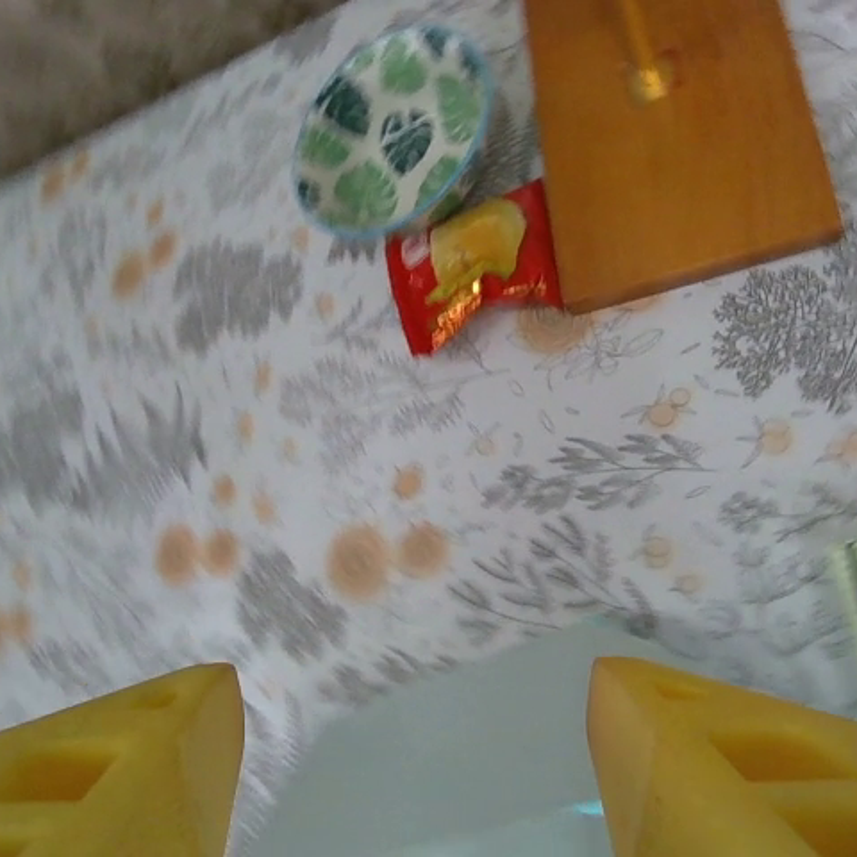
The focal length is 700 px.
What is the vector from the point where the gripper's fingertips close together to the red snack packet? Camera axes: x right, y down, z forward. Unit: millimetres. -> (42, -122, 263)
